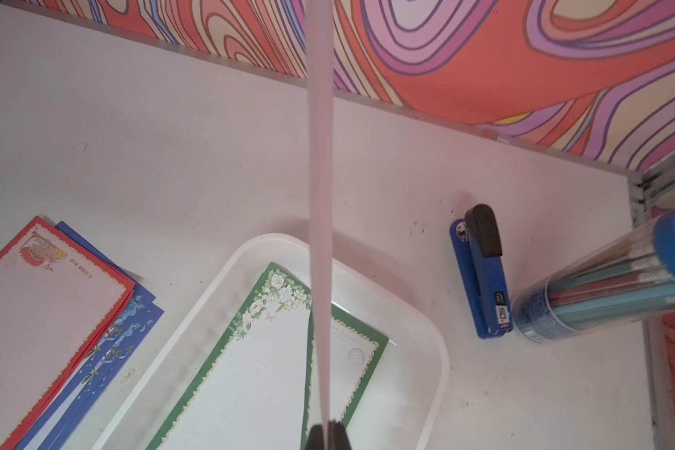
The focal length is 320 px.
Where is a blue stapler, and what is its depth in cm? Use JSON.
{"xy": [472, 231], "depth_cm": 40.9}
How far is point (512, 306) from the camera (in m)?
0.415
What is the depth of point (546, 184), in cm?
50.0
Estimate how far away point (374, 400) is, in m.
0.358
